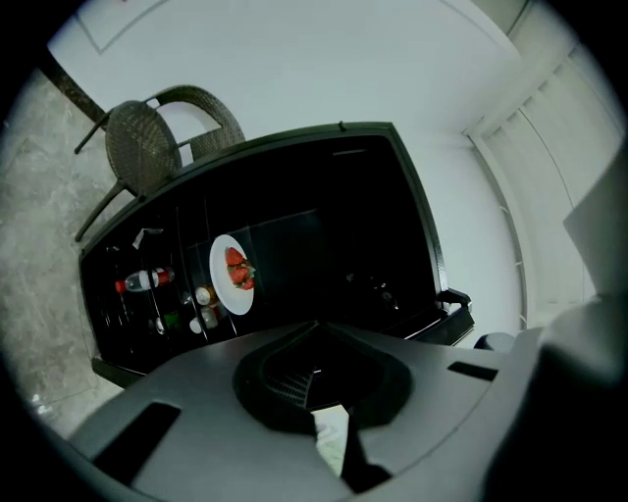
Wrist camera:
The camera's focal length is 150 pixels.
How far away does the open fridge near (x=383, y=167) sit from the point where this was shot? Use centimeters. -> 24.7cm
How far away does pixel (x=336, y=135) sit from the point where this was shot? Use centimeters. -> 20.6cm
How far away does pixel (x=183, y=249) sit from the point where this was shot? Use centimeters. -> 22.5cm
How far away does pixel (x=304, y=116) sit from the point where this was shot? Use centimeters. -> 64.0cm
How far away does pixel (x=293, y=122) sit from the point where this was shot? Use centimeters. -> 63.0cm
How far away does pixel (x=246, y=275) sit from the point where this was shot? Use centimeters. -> 26.2cm
